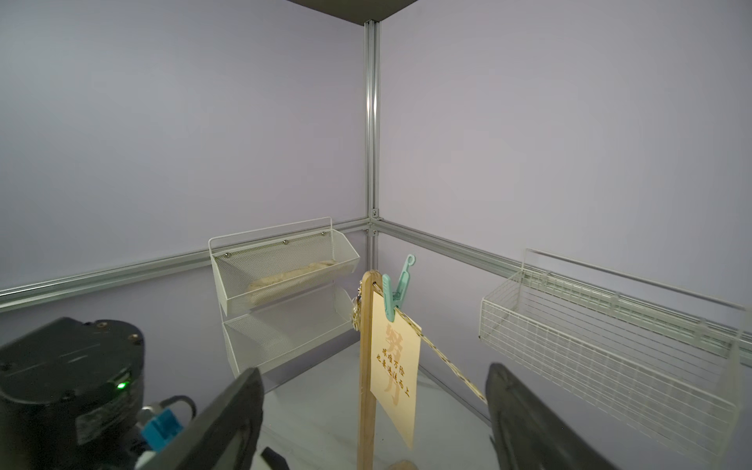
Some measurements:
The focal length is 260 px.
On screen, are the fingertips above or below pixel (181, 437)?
Above
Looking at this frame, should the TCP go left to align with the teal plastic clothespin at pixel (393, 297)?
No
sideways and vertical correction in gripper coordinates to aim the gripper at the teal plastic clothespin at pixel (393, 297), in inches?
0.9 in to the right / 4.7 in down
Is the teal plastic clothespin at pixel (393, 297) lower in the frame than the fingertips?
No
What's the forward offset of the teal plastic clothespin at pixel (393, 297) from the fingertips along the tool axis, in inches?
7.2 in
